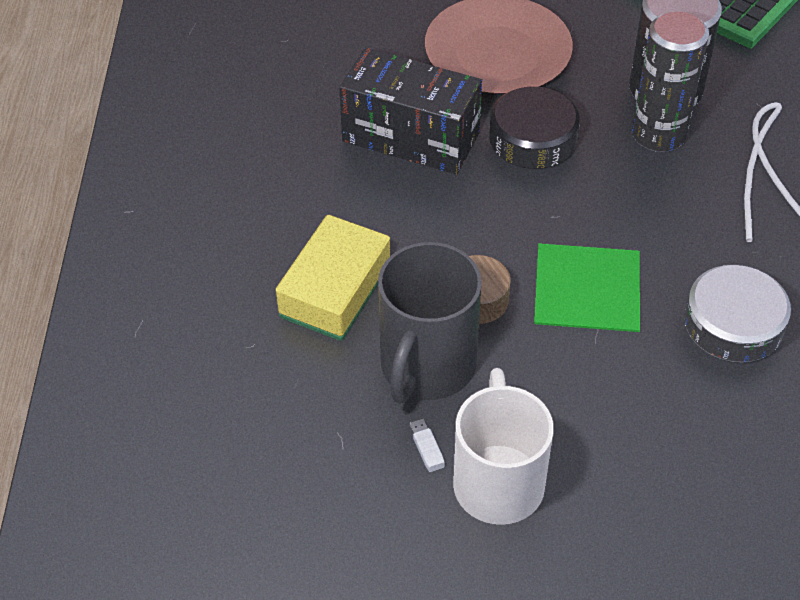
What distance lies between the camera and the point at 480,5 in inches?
56.36

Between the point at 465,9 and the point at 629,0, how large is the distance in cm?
18.0

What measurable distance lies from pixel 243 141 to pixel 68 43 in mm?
1458

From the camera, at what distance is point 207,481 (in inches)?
42.84

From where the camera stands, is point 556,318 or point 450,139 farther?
point 450,139

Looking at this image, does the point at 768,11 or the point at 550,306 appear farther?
the point at 768,11

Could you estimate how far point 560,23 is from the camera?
55.43 inches

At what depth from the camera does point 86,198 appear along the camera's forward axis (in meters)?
1.282

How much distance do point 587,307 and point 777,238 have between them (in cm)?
19.8

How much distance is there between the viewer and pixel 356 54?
55.39 inches

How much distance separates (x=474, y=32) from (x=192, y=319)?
455mm

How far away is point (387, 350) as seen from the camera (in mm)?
1114

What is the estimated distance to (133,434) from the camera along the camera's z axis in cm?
111.7

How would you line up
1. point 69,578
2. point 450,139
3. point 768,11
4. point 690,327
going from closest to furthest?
point 69,578, point 690,327, point 450,139, point 768,11

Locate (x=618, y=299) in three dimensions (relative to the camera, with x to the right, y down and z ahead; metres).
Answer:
(0.192, 0.000, 1.198)

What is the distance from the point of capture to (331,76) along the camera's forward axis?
1386 mm

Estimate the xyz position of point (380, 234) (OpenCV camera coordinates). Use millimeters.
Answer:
(-17, -58, 1199)

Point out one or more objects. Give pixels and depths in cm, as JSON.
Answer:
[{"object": "mug", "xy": [501, 439], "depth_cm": 109.5}, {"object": "can", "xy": [737, 313], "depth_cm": 114.7}]
